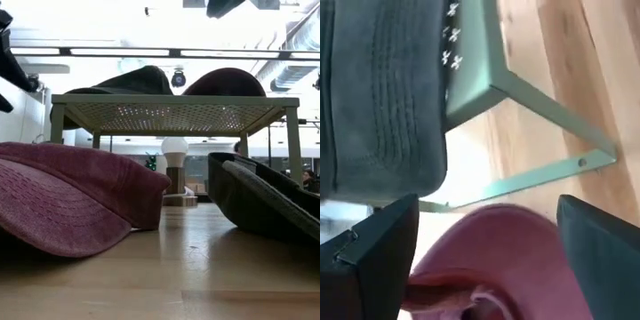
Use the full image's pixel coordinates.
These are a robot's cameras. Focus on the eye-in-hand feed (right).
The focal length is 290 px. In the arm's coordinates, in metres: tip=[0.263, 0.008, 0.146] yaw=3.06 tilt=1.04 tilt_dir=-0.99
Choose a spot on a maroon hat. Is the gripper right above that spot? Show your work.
Maroon hat: at (486, 261)
Going straight down, the gripper lands at: (626, 244)
Offset right in the image ≈ -0.110 m
Offset up in the image ≈ -0.007 m
Image right, in the arm's axes = (cos(yaw), sin(yaw)) = (cos(3.06), sin(3.06)) = (-0.997, 0.082)
Image up, in the arm's axes = (-sin(yaw), cos(yaw)) = (-0.082, -0.997)
Move = offset right * image right + offset up * image up = -0.110 * (-0.997, 0.082) + (-0.007) * (-0.082, -0.997) = (0.110, -0.002) m
Target = tip + move = (0.263, 0.008) + (0.110, -0.002) = (0.373, 0.006) m
Length of the move = sqrt(0.110^2 + (-0.002)^2) = 0.110 m
Lined up (within 0.02 m)? 0.110 >= 0.02, so no
